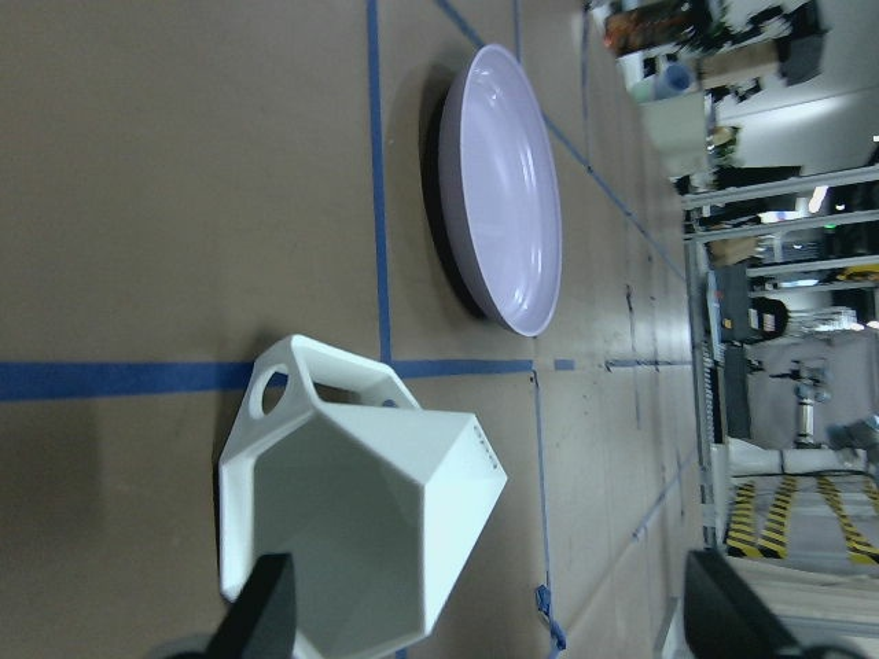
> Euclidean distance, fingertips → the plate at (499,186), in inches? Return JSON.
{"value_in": 13.8}
